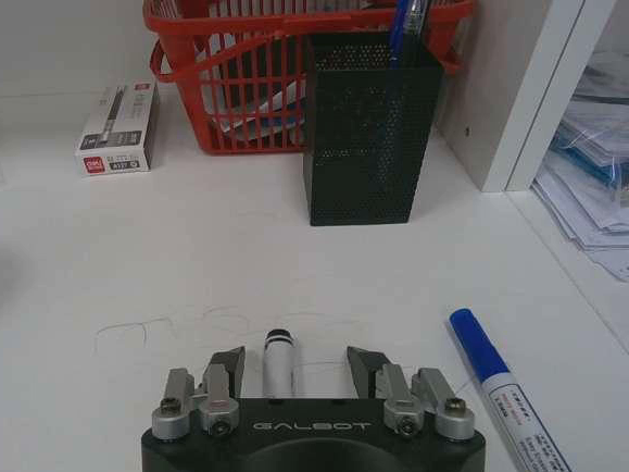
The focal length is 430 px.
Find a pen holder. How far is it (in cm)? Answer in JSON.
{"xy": [370, 124], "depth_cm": 25.4}
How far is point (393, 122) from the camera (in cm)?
25.4
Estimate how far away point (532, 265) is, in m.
0.275
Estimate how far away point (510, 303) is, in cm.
25.3
